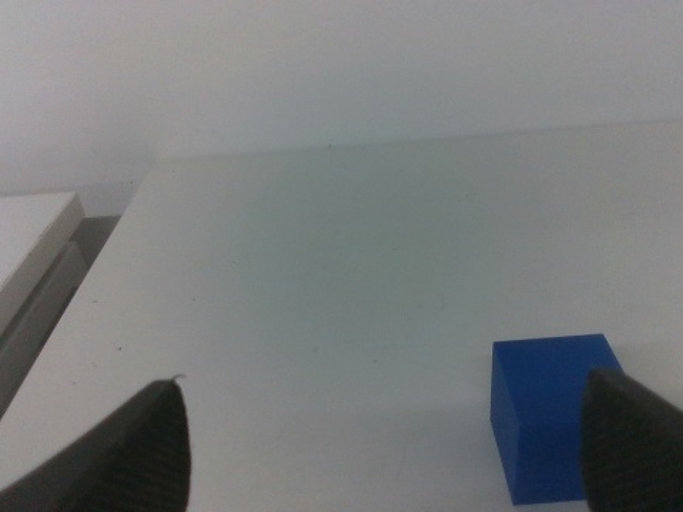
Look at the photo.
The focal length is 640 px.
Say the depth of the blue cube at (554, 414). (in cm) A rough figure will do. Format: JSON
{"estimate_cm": 25}
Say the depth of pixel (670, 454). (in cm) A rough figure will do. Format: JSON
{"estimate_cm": 8}
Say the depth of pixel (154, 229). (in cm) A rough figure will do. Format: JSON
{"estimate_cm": 53}
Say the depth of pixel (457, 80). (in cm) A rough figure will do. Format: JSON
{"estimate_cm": 59}
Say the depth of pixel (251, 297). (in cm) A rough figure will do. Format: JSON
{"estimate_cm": 43}
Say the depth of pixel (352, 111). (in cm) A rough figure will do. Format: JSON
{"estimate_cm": 61}
